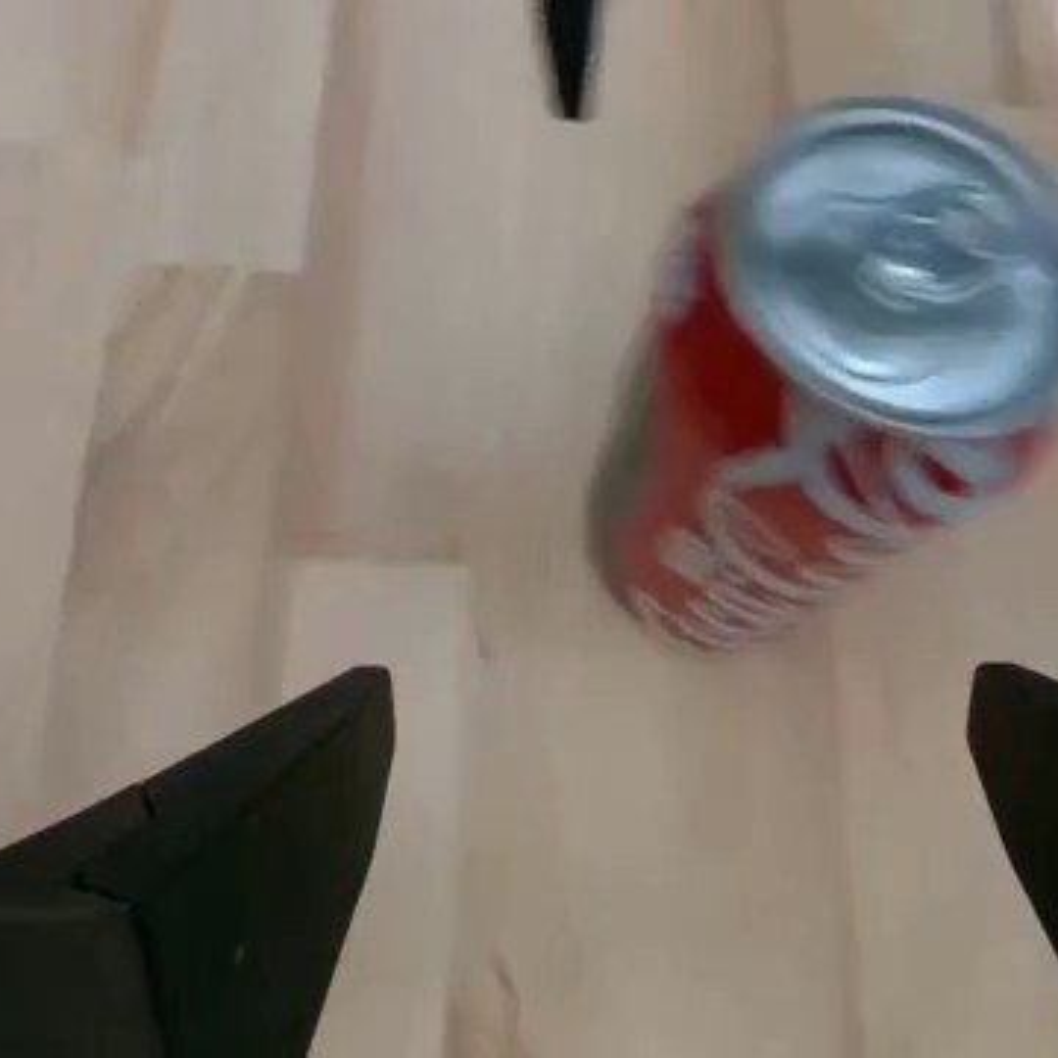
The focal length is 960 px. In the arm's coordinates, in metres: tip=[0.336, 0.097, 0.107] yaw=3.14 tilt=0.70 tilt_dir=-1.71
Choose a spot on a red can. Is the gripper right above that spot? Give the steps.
Red can: pixel (868, 354)
Spot straight below the gripper: (590, 783)
Offset right in the image ≈ 0.023 m
Offset up in the image ≈ 0.043 m
Image right, in the arm's axes = (cos(yaw), sin(yaw)) = (cos(3.14), sin(3.14)) = (-1.000, 0.002)
Image up, in the arm's axes = (-sin(yaw), cos(yaw)) = (-0.002, -1.000)
Move = offset right × image right + offset up × image up = 0.023 × (-1.000, 0.002) + 0.043 × (-0.002, -1.000) = (-0.023, -0.043) m
New position = tip + move = (0.336, 0.097) + (-0.023, -0.043) = (0.313, 0.054) m
Length of the move = √((-0.023)² + (-0.043)²) = 0.049 m
Lined up (within 0.02 m)? 0.049 ≥ 0.02, so no
